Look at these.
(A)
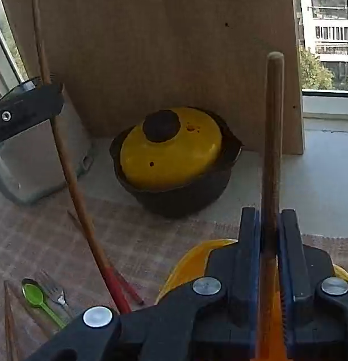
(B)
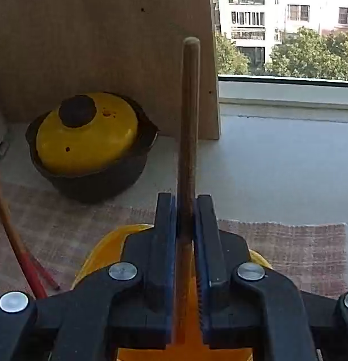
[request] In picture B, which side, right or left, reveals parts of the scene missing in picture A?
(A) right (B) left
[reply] A
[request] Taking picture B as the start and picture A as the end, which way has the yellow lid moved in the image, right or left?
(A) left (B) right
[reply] B
